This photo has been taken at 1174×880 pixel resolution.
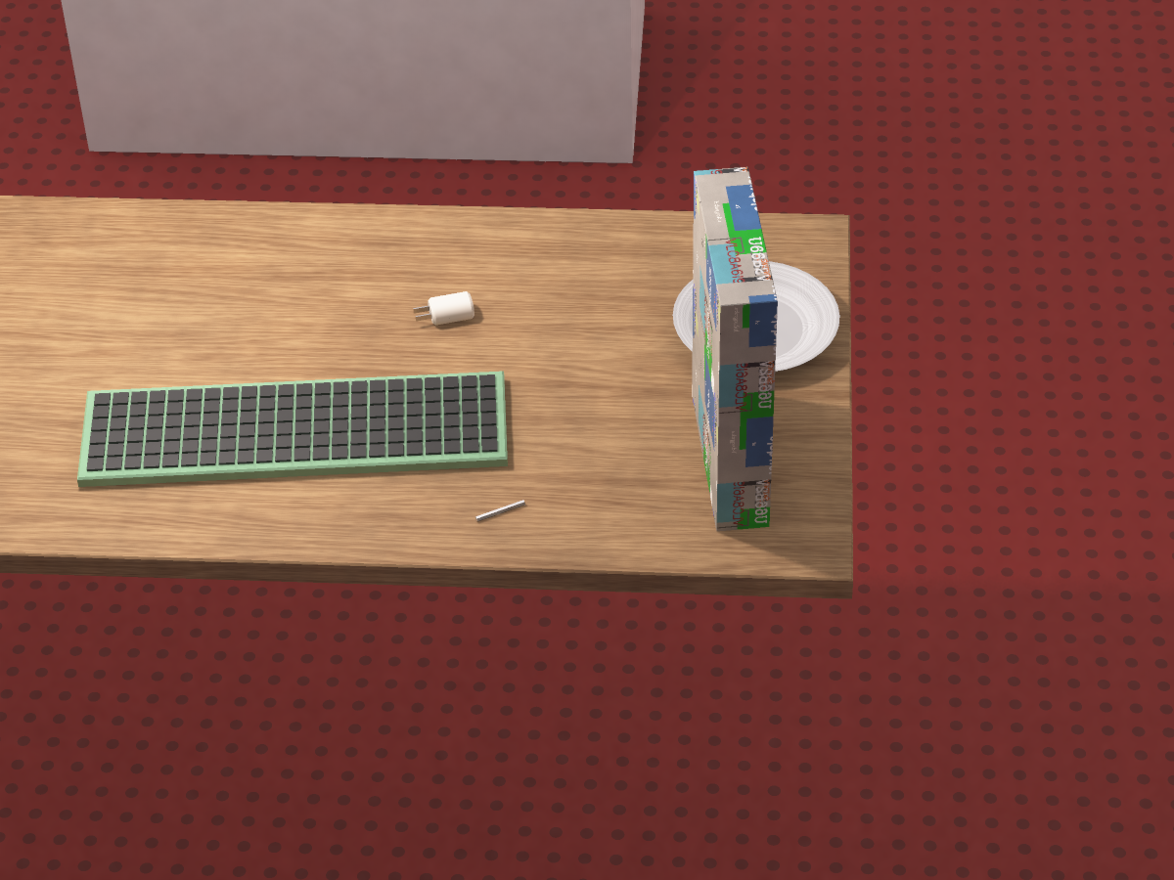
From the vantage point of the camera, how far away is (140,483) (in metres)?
2.831

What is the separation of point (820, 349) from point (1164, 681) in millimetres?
960

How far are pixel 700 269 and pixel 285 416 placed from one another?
47.4cm

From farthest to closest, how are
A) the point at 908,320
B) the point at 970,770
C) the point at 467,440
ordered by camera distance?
the point at 908,320 → the point at 970,770 → the point at 467,440

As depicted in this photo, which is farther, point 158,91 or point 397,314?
point 158,91

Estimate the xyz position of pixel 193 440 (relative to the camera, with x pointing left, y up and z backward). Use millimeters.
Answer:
(401, -1, -2853)

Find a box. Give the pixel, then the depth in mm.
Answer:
(733, 347), 2596 mm

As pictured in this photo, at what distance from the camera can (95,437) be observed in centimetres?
285.9

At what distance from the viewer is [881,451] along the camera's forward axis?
12.922ft

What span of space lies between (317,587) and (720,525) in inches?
44.64

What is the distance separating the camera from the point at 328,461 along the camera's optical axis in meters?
2.832

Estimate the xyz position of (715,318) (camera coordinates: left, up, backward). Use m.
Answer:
(-0.120, 0.113, -2.609)

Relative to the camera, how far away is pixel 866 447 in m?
3.945

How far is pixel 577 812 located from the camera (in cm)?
349.9

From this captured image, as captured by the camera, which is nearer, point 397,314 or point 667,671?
point 397,314

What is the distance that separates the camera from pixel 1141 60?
14.975 ft

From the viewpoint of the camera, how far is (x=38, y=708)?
363.7cm

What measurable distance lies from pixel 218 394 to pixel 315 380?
10.1cm

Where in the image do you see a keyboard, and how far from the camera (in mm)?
(293, 428), 2866 mm
